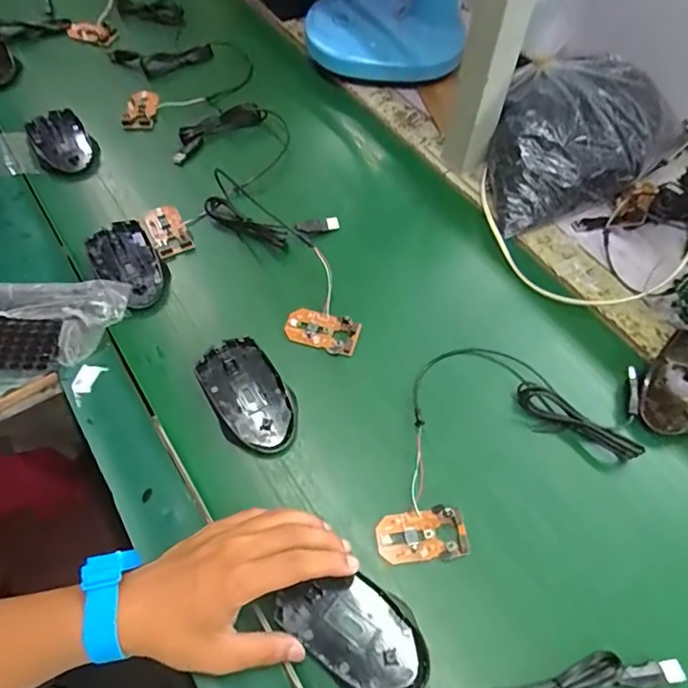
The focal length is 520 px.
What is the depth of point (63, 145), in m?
0.616
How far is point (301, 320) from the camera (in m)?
0.521
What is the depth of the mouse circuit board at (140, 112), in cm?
64.8
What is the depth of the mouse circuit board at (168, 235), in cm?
55.0
